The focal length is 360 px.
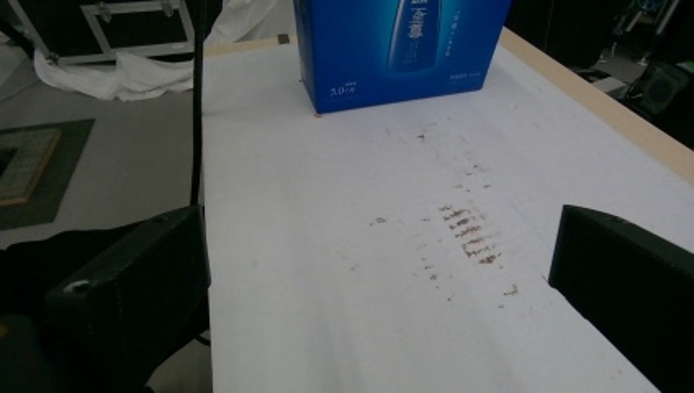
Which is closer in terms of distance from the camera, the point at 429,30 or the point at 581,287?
the point at 581,287

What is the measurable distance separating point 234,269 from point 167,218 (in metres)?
0.242

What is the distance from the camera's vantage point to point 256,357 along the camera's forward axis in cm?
25.9

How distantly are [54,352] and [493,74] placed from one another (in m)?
0.597

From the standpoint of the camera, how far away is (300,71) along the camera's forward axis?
549mm

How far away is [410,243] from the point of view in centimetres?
32.9

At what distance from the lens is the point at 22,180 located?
49.99 inches

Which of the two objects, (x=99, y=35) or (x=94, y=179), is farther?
(x=99, y=35)

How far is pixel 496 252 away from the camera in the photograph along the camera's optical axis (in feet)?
1.054

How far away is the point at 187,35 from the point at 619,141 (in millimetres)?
1833

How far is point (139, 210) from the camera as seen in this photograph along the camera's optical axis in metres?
1.205

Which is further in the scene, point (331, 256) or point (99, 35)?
point (99, 35)

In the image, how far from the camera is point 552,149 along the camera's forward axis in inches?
16.58

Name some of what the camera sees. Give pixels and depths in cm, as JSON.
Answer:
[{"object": "box", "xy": [401, 49], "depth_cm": 43.2}]

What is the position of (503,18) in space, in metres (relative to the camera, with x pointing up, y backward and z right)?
(0.220, -0.438, 0.194)

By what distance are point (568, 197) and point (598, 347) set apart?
159 mm

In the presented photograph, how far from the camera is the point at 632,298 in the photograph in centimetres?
7.2

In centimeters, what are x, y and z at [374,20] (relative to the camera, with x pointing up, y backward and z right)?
(19.8, -39.9, 3.1)
